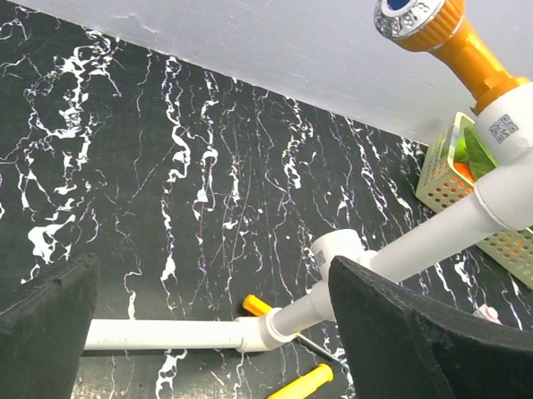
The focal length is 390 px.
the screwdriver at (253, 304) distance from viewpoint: 40.4 centimeters
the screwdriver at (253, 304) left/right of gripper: right
